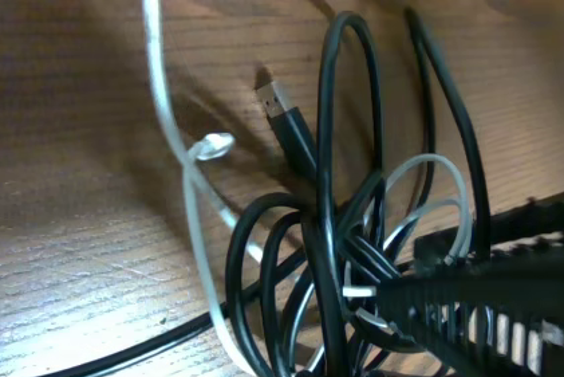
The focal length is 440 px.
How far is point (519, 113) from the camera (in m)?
0.287
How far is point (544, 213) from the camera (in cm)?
15.3
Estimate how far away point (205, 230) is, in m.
0.167
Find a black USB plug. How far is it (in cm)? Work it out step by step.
Location: (288, 125)
Opposite edges: (277, 139), (306, 125)
Span in the image = sqrt((306 - 277)**2 + (139 - 125)**2) = 32 px
Real span ~ 1.3 cm
Distance from the camera = focal length * real span / span in the image = 440 * 1.3 / 32 = 17.9 cm
